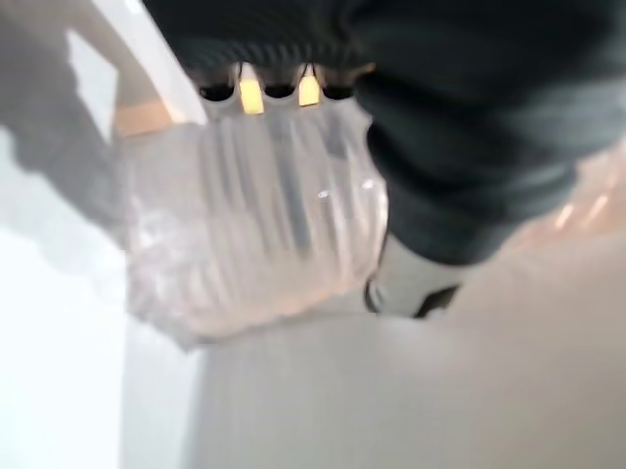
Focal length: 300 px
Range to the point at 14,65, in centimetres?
~7.3 centimetres

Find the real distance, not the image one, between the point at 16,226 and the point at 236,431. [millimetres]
~88 millimetres

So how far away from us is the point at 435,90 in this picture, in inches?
~2.0 inches

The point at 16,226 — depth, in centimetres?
~6.6 centimetres

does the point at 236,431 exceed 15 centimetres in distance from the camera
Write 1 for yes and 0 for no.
0

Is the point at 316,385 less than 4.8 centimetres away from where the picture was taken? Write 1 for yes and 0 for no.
0

